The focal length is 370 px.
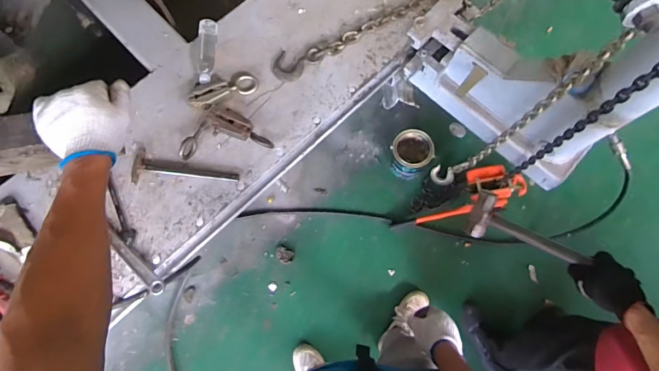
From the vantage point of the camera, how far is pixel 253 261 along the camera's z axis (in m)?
1.574

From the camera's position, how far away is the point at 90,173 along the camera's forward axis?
1.511 ft

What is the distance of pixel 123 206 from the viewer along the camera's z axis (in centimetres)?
106.5

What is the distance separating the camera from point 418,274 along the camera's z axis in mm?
1538

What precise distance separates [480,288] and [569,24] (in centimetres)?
146.7

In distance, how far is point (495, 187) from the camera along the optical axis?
141.2cm

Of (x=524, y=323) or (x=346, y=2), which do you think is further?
(x=524, y=323)

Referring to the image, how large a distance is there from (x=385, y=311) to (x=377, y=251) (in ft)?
0.788

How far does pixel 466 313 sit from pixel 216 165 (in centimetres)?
109.3

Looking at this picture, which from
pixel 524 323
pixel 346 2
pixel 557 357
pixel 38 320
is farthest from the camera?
pixel 524 323

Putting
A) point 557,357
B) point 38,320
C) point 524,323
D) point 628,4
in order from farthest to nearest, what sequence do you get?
point 524,323, point 557,357, point 628,4, point 38,320

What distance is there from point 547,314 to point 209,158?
4.451 feet

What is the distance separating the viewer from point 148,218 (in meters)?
1.051

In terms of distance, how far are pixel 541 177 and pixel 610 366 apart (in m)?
0.668

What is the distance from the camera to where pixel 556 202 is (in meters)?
1.514

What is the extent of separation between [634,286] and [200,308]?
1426 millimetres

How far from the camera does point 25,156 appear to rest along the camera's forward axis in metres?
0.547

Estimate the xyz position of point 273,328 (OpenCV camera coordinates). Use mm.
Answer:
(-226, 579, 1512)

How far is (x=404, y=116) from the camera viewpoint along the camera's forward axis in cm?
172.8

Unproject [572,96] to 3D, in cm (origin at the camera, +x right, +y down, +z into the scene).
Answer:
(65.5, -24.1, 100.3)

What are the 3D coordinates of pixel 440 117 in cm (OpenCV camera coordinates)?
(47.6, -28.9, 159.2)

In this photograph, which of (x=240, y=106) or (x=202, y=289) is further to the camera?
(x=202, y=289)
